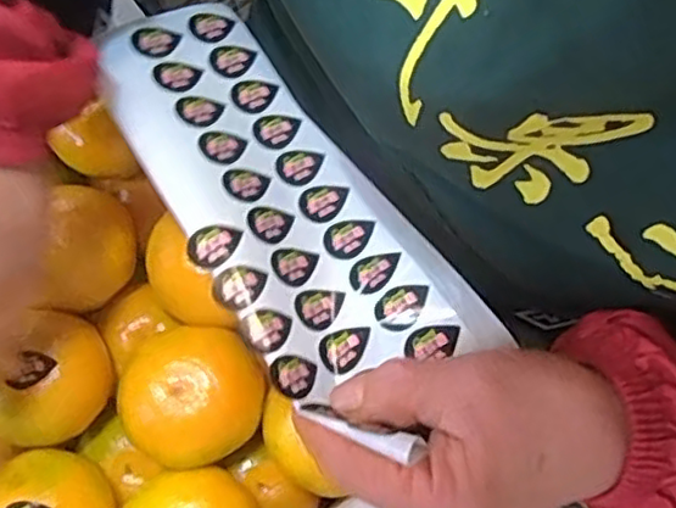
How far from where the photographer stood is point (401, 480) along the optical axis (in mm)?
253

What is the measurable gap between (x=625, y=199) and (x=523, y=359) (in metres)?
0.076

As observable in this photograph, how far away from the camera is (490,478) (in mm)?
249

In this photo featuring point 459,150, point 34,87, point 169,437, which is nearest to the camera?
point 459,150

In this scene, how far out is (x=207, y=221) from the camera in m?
0.295

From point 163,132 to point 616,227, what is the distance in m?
0.185

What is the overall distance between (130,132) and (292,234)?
80mm

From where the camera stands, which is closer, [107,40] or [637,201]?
[637,201]

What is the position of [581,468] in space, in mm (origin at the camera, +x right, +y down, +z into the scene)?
(83, 73, 257)

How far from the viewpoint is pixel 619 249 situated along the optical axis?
22.8 centimetres

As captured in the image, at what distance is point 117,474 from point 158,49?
0.691ft

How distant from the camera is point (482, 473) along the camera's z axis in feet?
0.817

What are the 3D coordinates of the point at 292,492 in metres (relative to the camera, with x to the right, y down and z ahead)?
(-0.023, 0.122, 0.388)

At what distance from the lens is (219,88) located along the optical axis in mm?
332

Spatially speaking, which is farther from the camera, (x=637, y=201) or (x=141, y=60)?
(x=141, y=60)

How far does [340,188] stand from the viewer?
32.5 centimetres

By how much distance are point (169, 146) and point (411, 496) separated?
0.548 ft

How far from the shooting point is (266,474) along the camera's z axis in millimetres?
389

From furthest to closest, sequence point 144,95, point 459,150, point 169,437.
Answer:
point 169,437 > point 144,95 > point 459,150

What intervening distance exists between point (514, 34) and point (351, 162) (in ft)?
0.521

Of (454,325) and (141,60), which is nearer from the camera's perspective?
(454,325)

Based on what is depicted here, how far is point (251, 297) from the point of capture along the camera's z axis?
0.930 feet

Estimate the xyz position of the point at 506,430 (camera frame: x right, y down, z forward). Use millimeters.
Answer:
(57, 59, 252)
